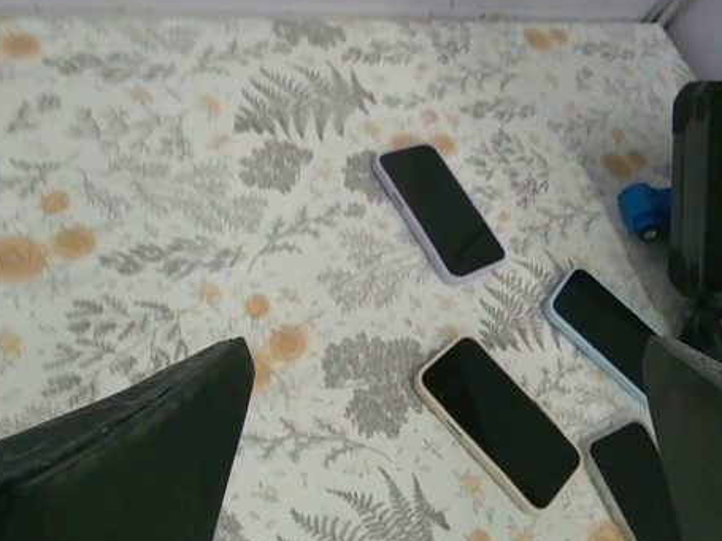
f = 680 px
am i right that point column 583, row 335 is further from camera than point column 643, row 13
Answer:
no
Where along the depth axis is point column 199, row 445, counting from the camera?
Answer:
12.5 cm
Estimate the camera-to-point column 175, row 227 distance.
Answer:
57.5 cm
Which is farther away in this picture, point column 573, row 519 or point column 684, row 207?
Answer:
point column 684, row 207
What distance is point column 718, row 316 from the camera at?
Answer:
62.4 cm
